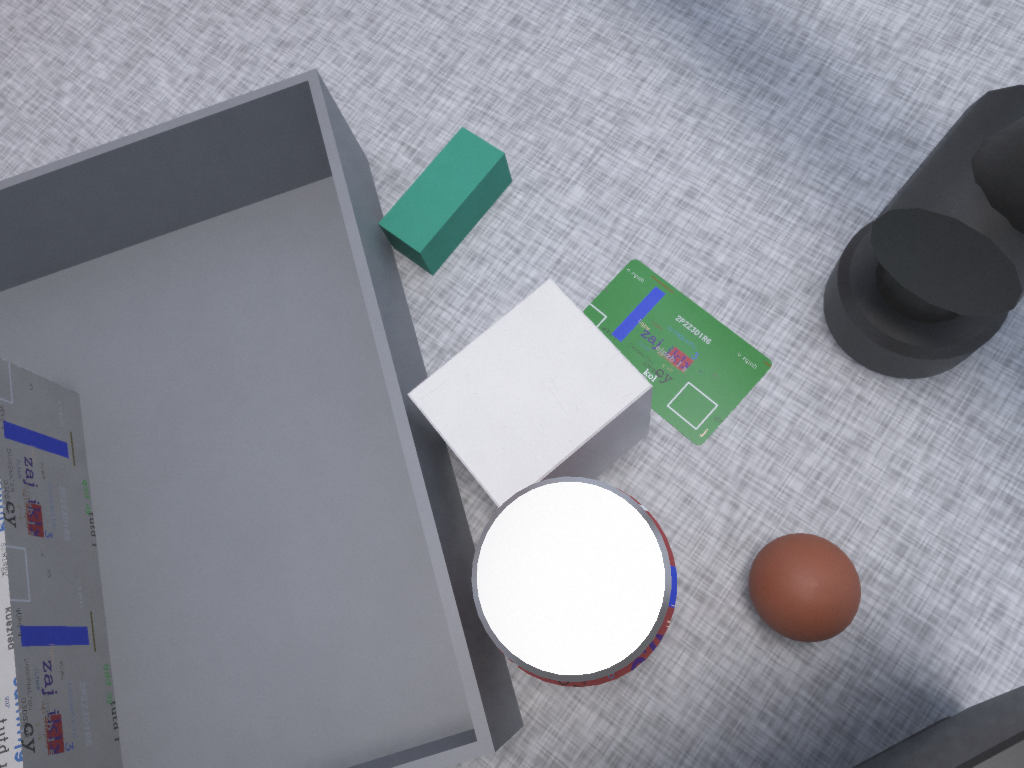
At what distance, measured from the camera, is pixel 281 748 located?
0.348m

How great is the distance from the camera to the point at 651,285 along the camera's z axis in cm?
38.8

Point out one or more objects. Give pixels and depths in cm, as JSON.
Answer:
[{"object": "ball", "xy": [804, 587], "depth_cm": 29.9}, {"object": "block", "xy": [447, 200], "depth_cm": 38.9}]

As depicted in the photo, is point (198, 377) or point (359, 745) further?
point (198, 377)

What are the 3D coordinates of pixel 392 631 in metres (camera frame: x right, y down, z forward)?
(-0.054, 0.112, 0.355)

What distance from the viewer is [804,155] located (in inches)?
15.64

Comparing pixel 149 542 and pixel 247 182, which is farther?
pixel 247 182

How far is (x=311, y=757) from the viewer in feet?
1.131

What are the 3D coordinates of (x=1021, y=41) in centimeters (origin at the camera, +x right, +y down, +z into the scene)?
(25.8, -17.3, 39.8)

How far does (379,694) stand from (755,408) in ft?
0.699

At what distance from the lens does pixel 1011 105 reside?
261 mm

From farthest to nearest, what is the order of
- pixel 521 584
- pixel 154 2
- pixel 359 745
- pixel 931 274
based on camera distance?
pixel 154 2 > pixel 359 745 > pixel 931 274 > pixel 521 584

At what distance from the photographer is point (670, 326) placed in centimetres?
38.0

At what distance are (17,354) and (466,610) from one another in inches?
11.82

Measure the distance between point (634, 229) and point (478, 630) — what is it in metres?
0.211

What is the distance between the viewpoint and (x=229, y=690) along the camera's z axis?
0.358 m

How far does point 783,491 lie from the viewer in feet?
1.152

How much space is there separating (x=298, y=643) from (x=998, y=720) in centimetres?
28.3
